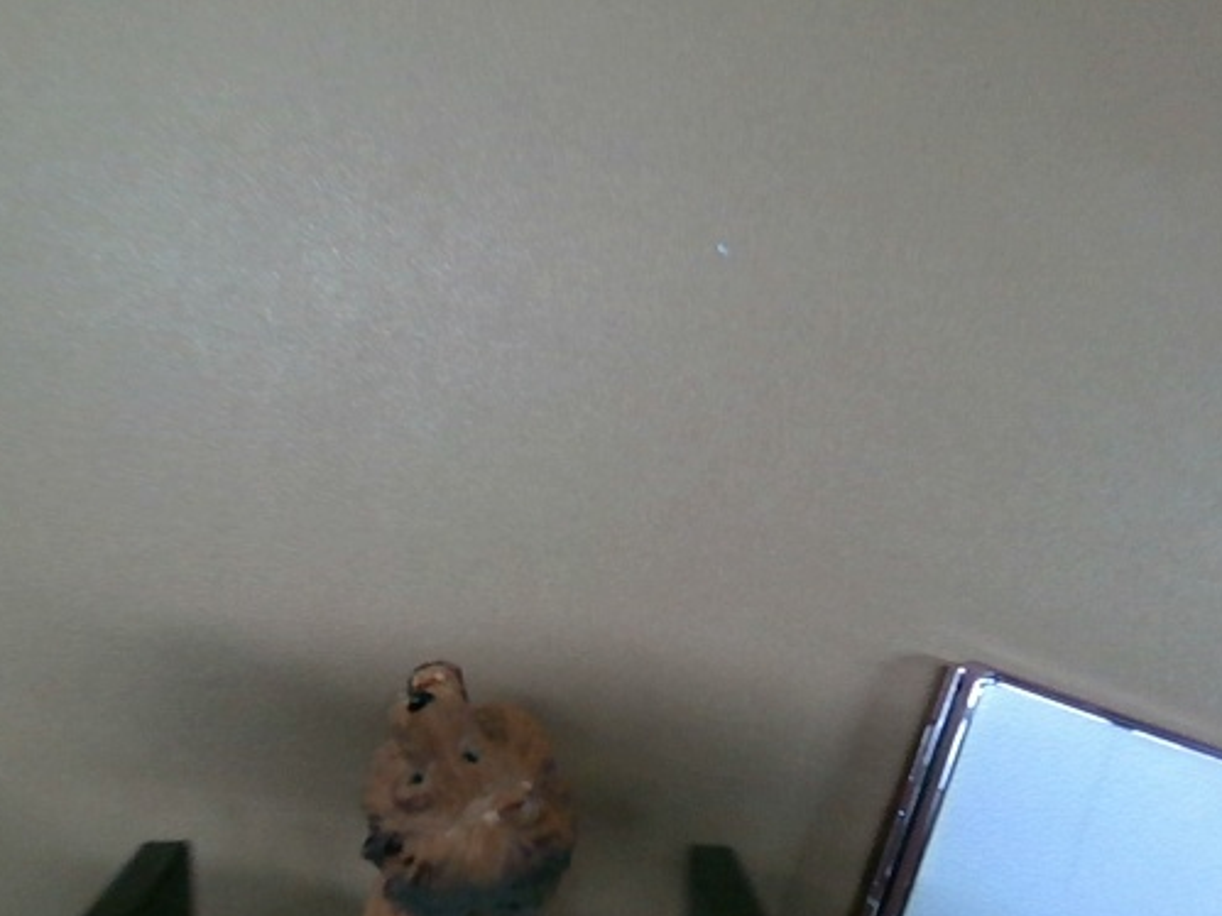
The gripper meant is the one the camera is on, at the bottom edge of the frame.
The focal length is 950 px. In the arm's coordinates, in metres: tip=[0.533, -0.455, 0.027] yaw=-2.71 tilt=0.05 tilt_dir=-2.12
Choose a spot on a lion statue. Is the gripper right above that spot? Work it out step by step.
Lion statue: at (456, 860)
Where the gripper would land: (440, 876)
Offset right in the image ~ 0.003 m
Offset up in the image ~ 0.012 m
Image right, in the arm's axes = (cos(yaw), sin(yaw)) = (cos(-2.71), sin(-2.71)) = (-0.908, -0.418)
Image up, in the arm's axes = (-sin(yaw), cos(yaw)) = (0.418, -0.908)
Move = offset right * image right + offset up * image up = 0.003 * (-0.908, -0.418) + 0.012 * (0.418, -0.908) = (0.002, -0.012) m
Goal = tip + move = (0.533, -0.455) + (0.002, -0.012) = (0.535, -0.467) m
Length of the move = sqrt(0.002**2 + (-0.012)**2) = 0.012 m
Lined up (within 0.02 m)? 0.012 < 0.02, so yes
